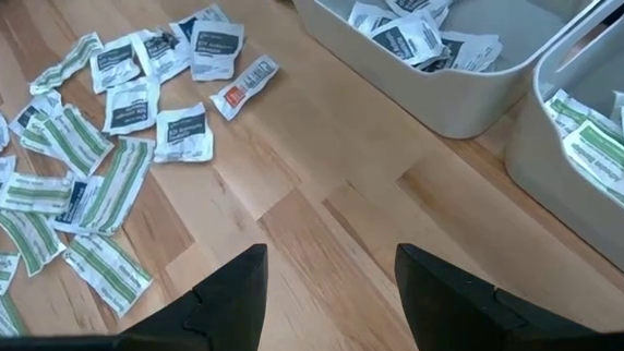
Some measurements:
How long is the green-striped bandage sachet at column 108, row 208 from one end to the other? Roughly 0.084 metres at its longest.
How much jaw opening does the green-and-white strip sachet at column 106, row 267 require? Just about 0.035 metres.
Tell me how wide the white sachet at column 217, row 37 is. Probably around 0.044 metres.
